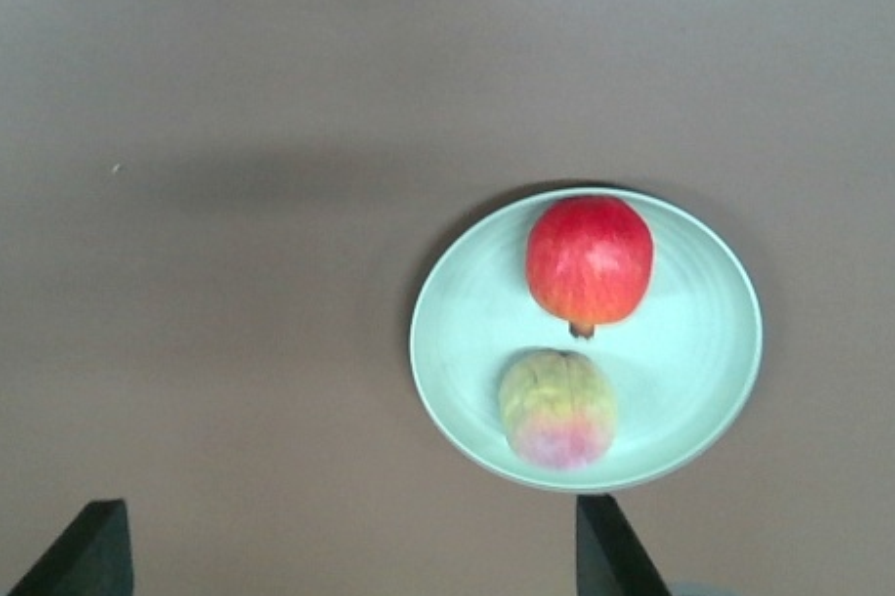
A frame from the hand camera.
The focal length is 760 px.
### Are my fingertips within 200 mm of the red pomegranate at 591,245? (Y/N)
N

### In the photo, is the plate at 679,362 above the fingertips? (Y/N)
Y

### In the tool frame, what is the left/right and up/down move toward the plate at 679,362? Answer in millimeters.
201 mm right / 68 mm down

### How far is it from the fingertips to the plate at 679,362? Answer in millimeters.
402 mm

